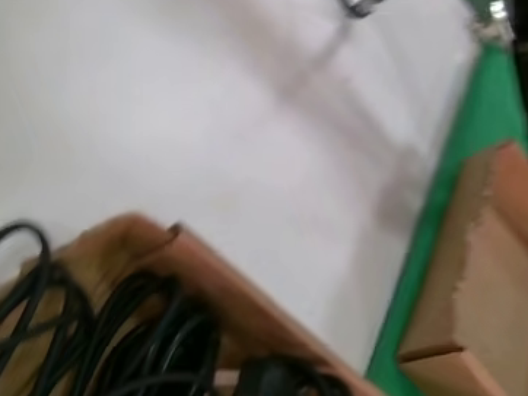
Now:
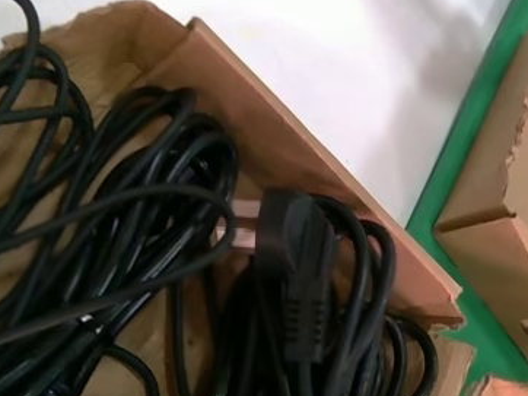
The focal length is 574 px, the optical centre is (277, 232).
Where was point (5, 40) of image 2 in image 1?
[22, 265]
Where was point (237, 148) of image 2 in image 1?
[217, 320]
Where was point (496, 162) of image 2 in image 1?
[445, 297]
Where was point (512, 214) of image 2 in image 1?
[461, 348]
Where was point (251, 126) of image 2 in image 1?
[229, 304]
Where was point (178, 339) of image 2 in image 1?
out of view
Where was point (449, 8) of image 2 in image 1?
[397, 142]
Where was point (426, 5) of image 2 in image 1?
[375, 145]
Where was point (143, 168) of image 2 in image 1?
[141, 359]
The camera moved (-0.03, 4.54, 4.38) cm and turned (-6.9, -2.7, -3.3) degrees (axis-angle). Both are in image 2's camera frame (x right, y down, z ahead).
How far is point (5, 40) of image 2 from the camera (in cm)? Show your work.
Match in image 1: (22, 265)
Lens distortion: small
Without the rotation = (22, 265) rotated by (6.9, 2.7, 3.3) degrees = (54, 182)
Disparity in y = 182 − 40 = 142 px
Pixels from centre = 182 − 232 = -50 px
Depth = (focal length × move down − pixels from centre × move ahead) ÷ disparity = (574 × 4.54 − (-50) × 4.38) ÷ 142 = (2605.96 − (-219)) ÷ 142 = 2824.96 ÷ 142 = 19.9 cm
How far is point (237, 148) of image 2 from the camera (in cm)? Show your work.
Match in image 1: (217, 320)
Lens distortion: small
Without the rotation = (217, 320) rotated by (6.9, 2.7, 3.3) degrees = (242, 247)
Disparity in y = 247 − 148 = 99 px
Pixels from centre = 247 − 232 = 15 px
Depth = (focal length × move down − pixels from centre × move ahead) ÷ disparity = (574 × 4.54 − 15 × 4.38) ÷ 99 = (2605.96 − 65.7) ÷ 99 = 2540.26 ÷ 99 = 25.7 cm
